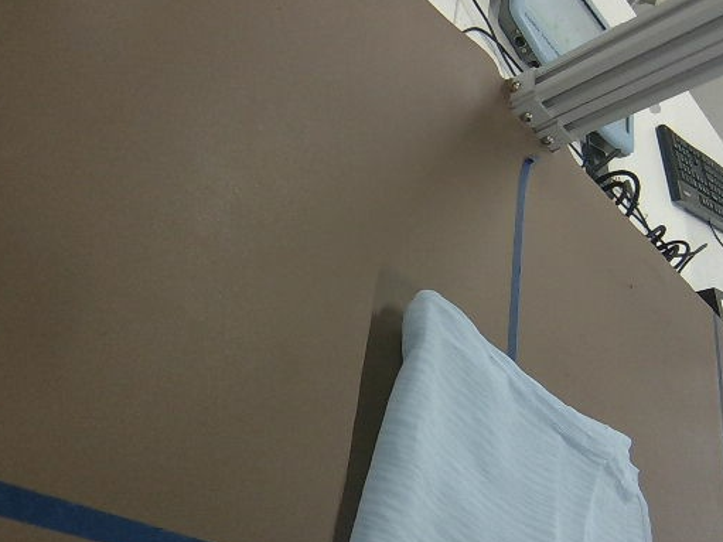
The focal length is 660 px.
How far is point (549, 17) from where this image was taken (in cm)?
86.6

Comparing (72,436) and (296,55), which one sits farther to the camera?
(296,55)

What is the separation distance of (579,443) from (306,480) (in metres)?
0.225

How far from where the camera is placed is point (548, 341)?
486 mm

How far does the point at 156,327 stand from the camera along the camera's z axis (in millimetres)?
263

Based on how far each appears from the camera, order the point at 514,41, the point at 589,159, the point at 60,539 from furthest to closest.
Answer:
the point at 589,159 > the point at 514,41 > the point at 60,539

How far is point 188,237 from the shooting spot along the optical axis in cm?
28.6

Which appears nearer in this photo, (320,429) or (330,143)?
(320,429)

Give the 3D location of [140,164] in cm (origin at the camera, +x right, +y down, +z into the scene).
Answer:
(-9.4, -4.5, 27.8)

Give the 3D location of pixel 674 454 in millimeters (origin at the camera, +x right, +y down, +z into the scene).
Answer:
(282, 166, 596)

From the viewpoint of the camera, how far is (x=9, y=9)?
0.837ft

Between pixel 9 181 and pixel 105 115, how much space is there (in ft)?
0.174

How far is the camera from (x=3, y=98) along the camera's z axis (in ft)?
0.799

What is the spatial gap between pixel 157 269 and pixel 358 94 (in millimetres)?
188

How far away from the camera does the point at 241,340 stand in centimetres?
29.1

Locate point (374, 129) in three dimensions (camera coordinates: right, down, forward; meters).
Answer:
(0.008, -0.086, 0.404)

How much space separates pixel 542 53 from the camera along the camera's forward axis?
0.820 meters

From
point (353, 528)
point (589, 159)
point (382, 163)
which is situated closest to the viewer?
point (353, 528)

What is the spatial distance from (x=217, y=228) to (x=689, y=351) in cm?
57.8

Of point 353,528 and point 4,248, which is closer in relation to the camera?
point 4,248

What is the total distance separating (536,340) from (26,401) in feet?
1.149

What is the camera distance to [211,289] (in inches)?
11.29

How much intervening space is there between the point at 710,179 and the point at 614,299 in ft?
2.820
